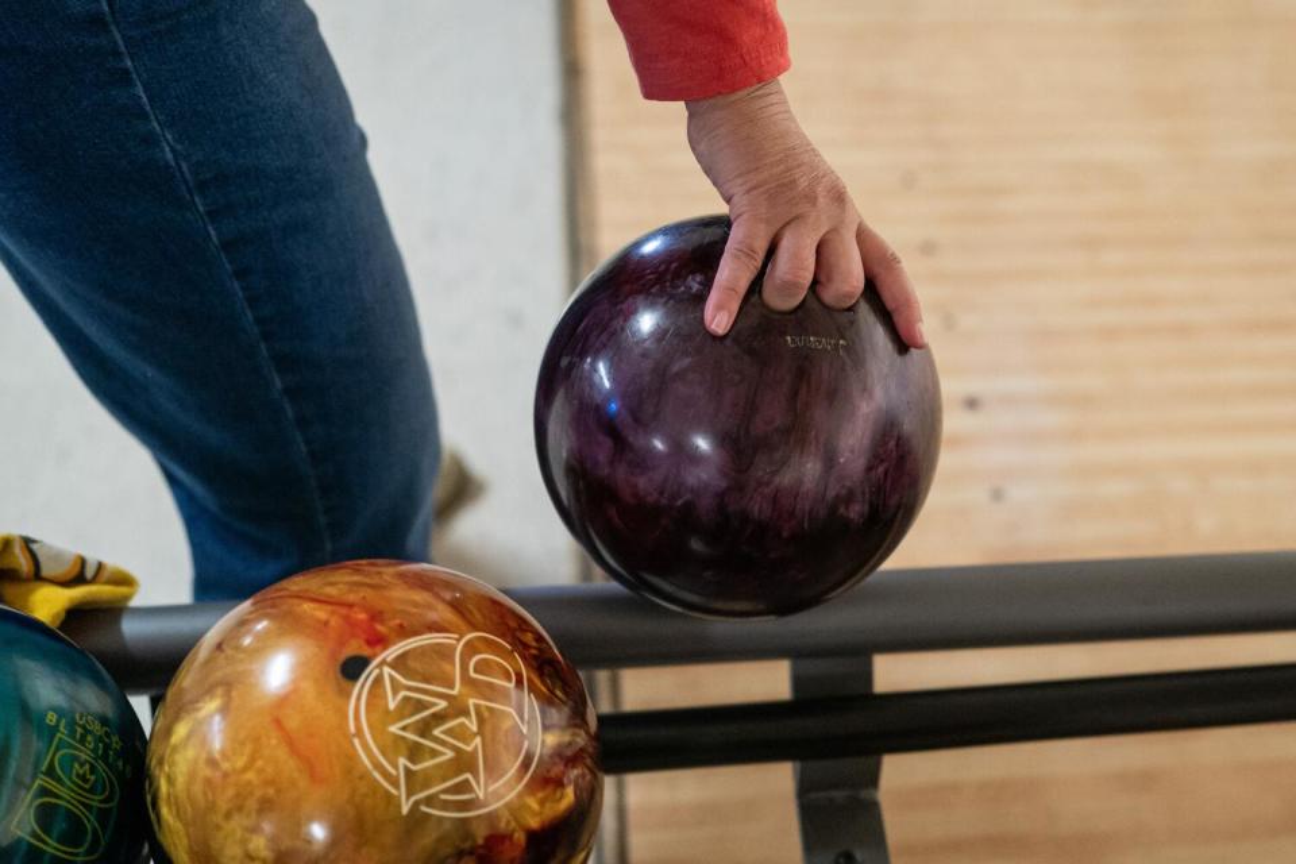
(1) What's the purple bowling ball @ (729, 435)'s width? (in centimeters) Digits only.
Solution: 21.3
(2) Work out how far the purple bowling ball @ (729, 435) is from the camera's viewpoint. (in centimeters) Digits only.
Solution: 95.7
